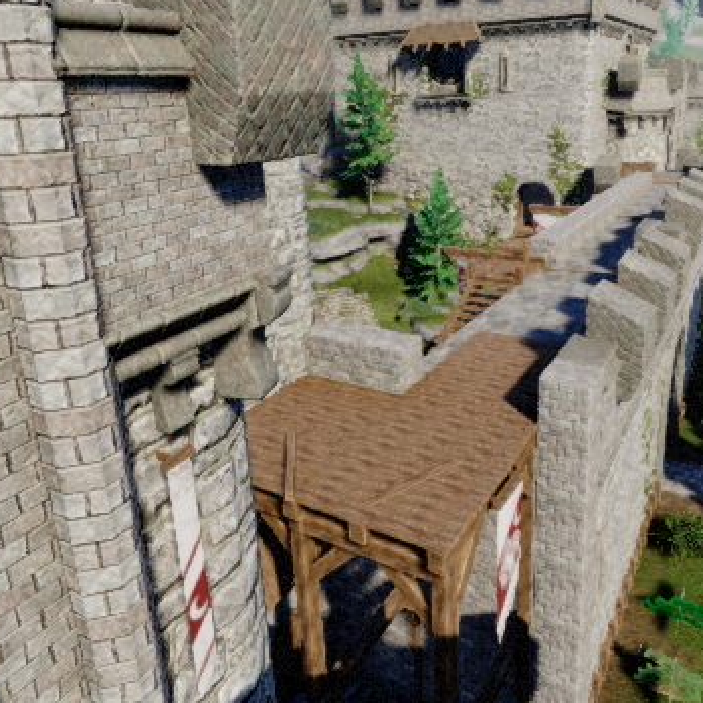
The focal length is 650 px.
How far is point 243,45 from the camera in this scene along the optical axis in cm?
513

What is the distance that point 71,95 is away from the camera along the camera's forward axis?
4710 mm

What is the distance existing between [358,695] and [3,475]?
1498cm

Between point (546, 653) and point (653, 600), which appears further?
point (653, 600)

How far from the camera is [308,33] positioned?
5.74 metres

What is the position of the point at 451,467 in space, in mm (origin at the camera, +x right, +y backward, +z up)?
(1759, -11405, -1933)

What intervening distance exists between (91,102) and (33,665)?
471 centimetres

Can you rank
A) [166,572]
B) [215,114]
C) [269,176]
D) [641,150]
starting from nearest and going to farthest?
[215,114] → [166,572] → [269,176] → [641,150]

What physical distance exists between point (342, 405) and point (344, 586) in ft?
19.3

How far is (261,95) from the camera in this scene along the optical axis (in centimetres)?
544

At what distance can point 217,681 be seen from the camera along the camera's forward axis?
8254 mm

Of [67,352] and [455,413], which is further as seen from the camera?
[455,413]

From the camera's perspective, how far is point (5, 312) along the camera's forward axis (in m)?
5.14

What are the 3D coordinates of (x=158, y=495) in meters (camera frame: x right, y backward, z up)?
(-1.91, -6.90, -1.40)

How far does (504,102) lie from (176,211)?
39996 mm

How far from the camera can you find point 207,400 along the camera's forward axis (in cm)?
720

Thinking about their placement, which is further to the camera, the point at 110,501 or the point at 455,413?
the point at 455,413

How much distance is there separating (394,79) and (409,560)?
135ft

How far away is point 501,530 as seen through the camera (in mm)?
11040

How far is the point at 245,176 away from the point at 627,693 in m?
18.7

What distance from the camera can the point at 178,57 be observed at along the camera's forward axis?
530 cm

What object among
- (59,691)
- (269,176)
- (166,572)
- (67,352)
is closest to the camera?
(67,352)

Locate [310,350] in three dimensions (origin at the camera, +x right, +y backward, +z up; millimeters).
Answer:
(-911, -15135, 104)
